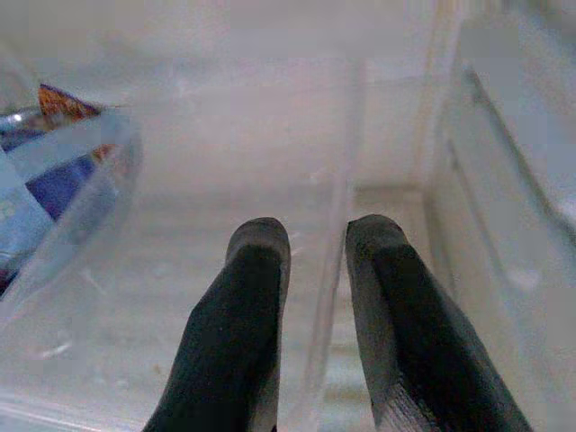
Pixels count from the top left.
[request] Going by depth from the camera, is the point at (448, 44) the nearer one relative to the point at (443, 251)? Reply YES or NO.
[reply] YES.
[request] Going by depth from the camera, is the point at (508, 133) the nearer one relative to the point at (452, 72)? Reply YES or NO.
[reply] YES.
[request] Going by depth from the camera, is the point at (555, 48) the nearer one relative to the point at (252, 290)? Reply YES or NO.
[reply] NO.
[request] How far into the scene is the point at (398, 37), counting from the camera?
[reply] That's 0.225 metres.
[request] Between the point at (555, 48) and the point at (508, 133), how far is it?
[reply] 0.047 metres or so.
